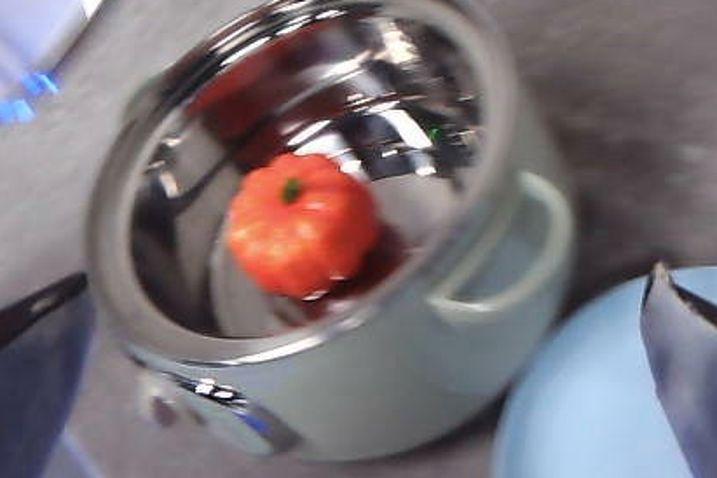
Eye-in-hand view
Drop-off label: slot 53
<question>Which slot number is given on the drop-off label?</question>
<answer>The drop-off label gives slot 53.</answer>
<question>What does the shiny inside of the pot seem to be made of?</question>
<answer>Polished metal, probably stainless steel</answer>
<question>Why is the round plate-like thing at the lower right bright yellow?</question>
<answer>It isn't yellow; it is light blue.</answer>
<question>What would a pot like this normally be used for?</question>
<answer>It is normally used for cooking or heating food.</answer>
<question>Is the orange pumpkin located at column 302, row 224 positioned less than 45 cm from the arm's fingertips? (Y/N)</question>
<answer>Y</answer>
